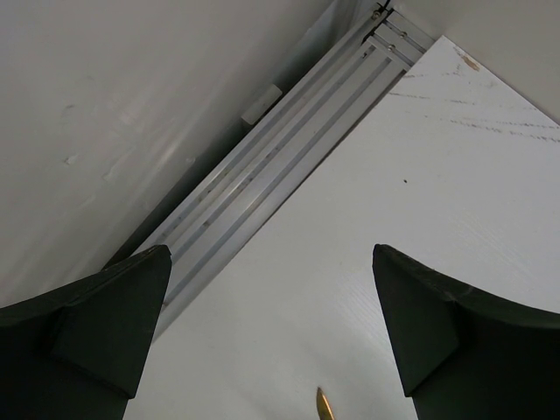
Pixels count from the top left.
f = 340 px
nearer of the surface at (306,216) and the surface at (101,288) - the surface at (101,288)
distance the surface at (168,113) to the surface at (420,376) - 13.1 inches
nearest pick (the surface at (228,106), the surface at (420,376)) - the surface at (420,376)
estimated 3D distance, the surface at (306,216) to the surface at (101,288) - 13.8 inches
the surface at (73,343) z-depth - 3.3 inches
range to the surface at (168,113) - 13.8 inches
